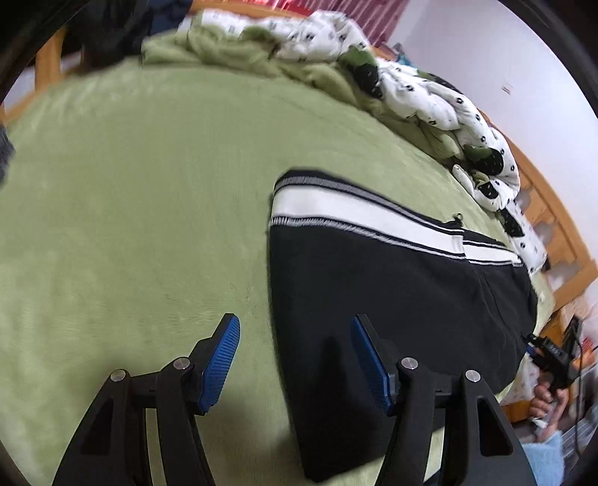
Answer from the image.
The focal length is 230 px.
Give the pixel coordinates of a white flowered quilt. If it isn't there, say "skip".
(429, 97)
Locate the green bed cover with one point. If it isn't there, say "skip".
(130, 205)
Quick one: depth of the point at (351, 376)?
0.132 meters
